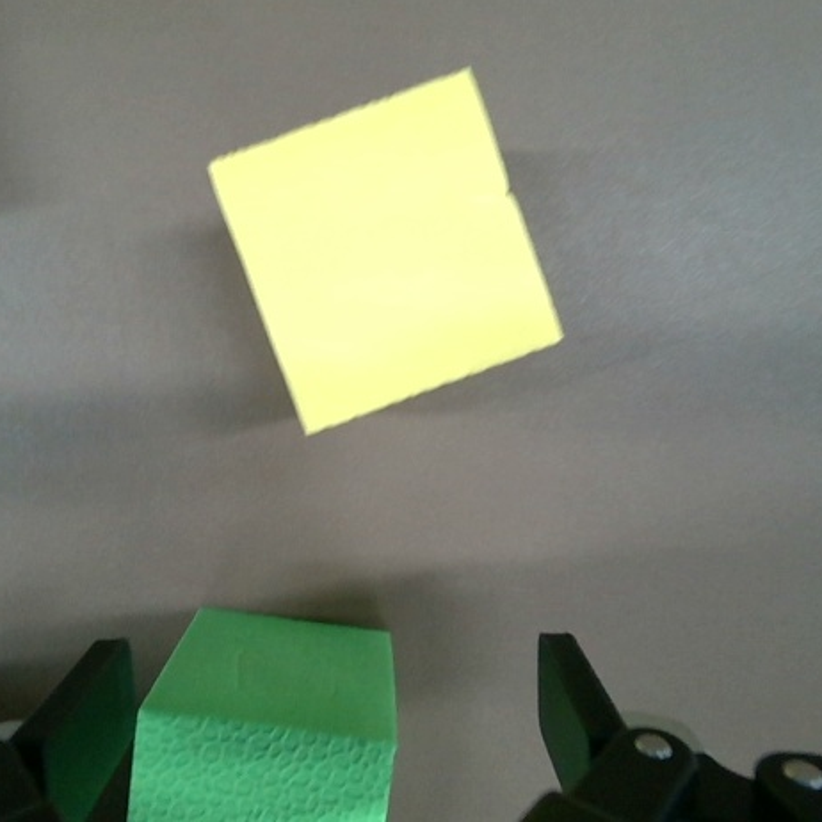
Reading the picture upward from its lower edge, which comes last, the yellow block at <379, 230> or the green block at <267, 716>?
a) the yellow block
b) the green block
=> a
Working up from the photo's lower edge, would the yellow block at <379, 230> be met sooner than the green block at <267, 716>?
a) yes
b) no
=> b
